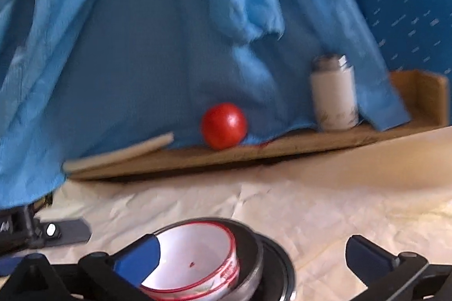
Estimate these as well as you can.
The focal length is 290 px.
> Planning a pinch grasp on the white cylindrical tumbler at <333, 100>: how wide is it, in millimeters? Roughly is fine. Answer in a sentence.
That'd be about 68 millimetres.
> Guess how far the smooth red ball at <224, 126> is from the lens. Use millimeters. Roughly is fine. Tell me briefly.
424 millimetres from the camera.
> Is the white cylindrical tumbler at <333, 100> nearer to the camera than the dark round plate at <282, 267>, or the other way round? Answer in a sentence.
The dark round plate sits closer.
